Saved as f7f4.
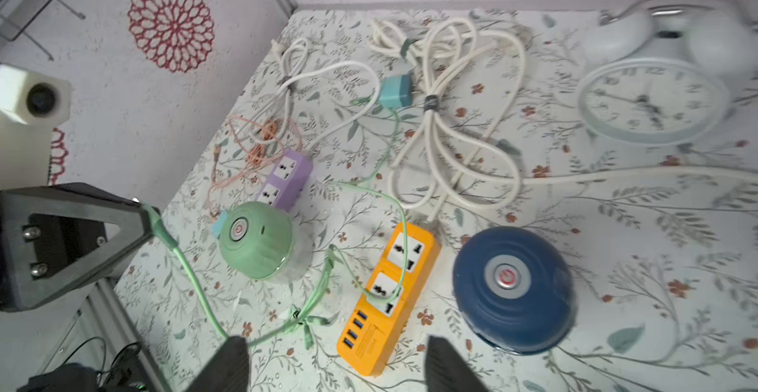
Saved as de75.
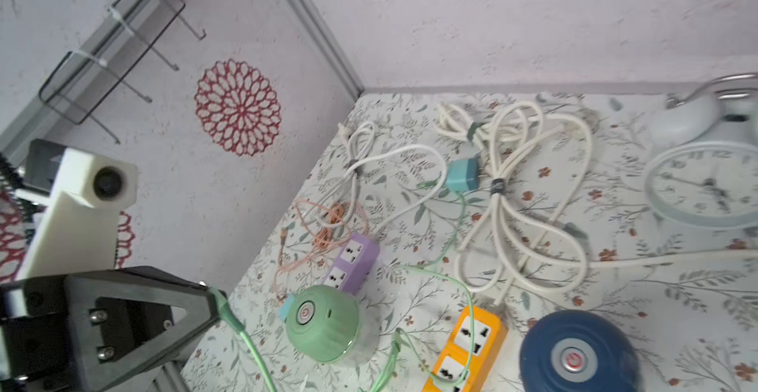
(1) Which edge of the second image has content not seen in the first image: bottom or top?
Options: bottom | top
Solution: top
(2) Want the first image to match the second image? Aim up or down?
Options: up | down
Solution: up
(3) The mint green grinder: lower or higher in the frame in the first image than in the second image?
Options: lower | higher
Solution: higher
